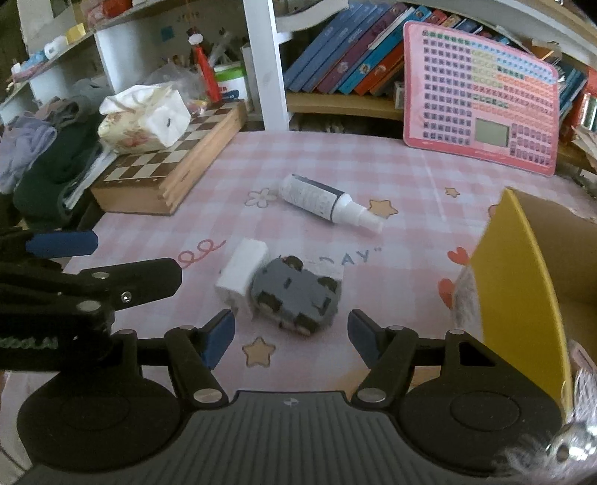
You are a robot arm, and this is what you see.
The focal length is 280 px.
### Out of pixel (222, 242) and pixel (133, 152), which is closer in?
pixel (222, 242)

### Is the distance from the camera to pixel (499, 122) greater than the distance to pixel (309, 310)?
Yes.

### how about pixel (400, 127), is it farther than 880 millimeters from the camera
No.

### From the camera's point of view, is pixel (516, 255) or pixel (114, 161) farther away?
pixel (114, 161)

### How far is pixel (499, 122) located from pixel (133, 152)? I need it in mm. Leave out the unit.
580

